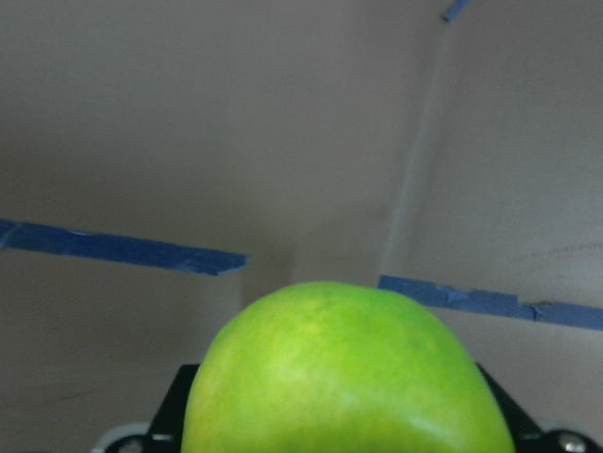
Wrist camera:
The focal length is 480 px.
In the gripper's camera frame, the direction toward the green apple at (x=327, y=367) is up.
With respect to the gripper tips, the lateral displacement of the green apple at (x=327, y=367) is 0.2 cm to the left.
